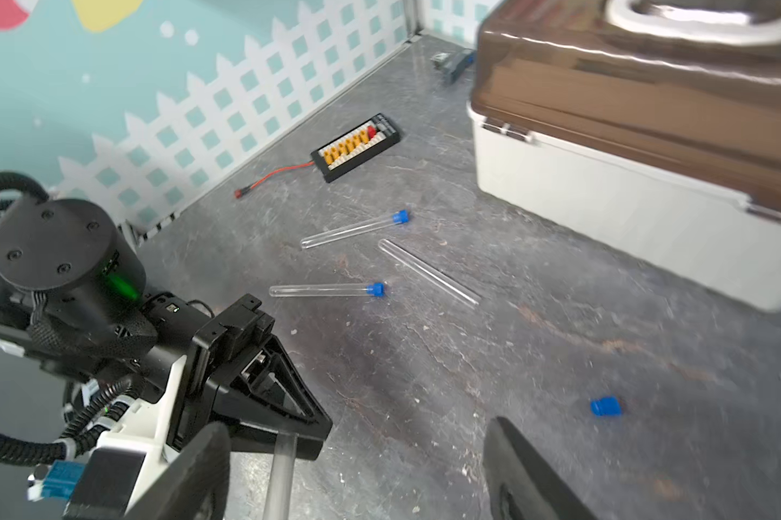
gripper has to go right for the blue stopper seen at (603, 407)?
yep
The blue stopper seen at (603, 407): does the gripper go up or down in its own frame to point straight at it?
down
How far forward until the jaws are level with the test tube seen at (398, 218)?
~0.416m
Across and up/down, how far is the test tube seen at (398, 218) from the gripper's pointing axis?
right 0.061m; down 0.110m
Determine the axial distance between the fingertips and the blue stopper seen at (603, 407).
~0.174m
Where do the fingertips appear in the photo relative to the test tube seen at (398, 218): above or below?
below
